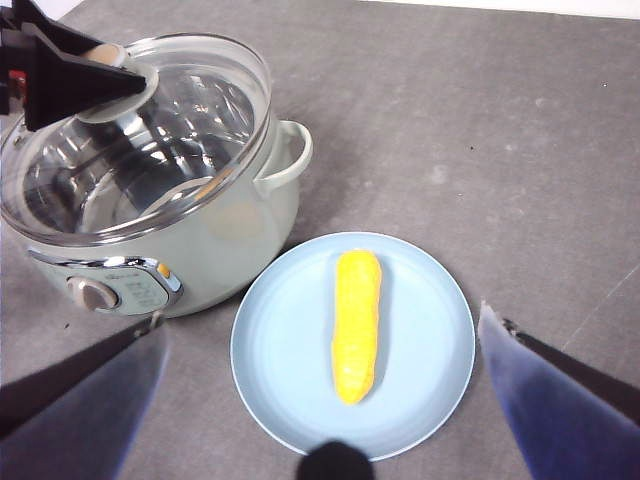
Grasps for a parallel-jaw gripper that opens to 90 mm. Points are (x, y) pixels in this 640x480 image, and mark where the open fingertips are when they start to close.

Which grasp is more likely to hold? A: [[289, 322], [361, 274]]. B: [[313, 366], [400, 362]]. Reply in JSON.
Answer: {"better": "B", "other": "finger_hits_object"}

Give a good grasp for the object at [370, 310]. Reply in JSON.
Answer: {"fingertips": [[325, 329], [391, 329]]}

